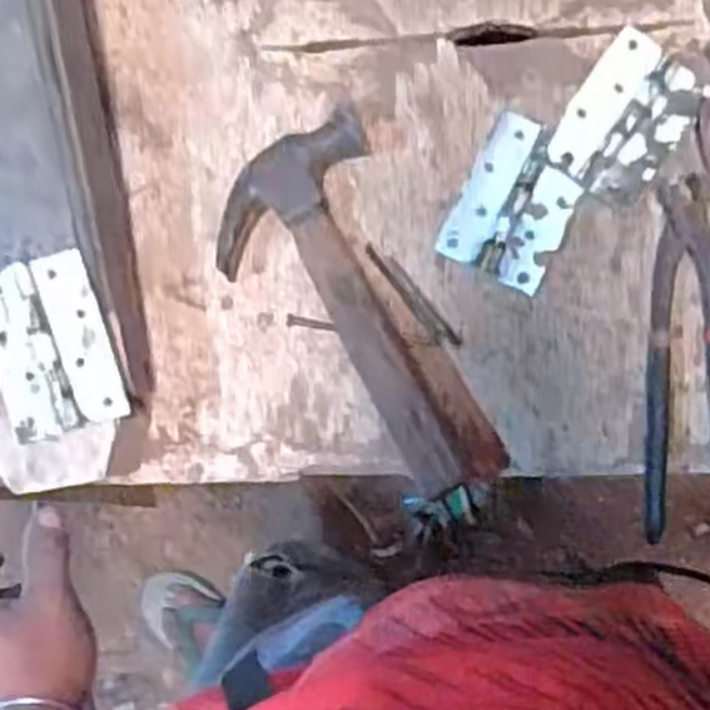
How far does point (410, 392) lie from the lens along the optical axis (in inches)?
22.74

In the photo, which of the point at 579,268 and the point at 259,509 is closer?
the point at 579,268

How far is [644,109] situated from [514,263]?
0.401ft

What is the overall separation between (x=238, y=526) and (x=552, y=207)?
82.2cm

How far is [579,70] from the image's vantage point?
0.616 metres

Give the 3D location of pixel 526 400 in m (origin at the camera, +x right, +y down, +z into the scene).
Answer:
(0.109, 0.029, 0.591)

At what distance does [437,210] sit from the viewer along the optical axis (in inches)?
24.51

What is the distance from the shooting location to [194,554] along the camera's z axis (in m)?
1.311

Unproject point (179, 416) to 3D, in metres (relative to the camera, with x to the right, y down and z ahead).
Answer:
(-0.111, 0.043, 0.630)

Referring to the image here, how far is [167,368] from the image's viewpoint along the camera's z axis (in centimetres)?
63.6

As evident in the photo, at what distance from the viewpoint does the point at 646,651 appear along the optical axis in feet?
1.212

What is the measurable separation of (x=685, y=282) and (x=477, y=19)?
0.214m

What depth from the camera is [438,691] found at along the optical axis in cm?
33.2

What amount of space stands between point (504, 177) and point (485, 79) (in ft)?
0.214

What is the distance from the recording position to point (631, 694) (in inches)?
12.74

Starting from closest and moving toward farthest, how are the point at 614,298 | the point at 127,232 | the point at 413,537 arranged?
the point at 614,298 → the point at 127,232 → the point at 413,537

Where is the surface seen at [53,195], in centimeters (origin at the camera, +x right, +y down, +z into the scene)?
(-17.0, -8.6, 59.3)

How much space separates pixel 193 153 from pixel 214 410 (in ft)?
0.544

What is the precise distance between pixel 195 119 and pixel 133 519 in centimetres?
75.2

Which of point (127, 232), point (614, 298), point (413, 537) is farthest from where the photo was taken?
point (413, 537)

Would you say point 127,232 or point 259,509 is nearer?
point 127,232

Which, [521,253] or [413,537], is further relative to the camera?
[413,537]

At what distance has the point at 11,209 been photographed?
598 mm
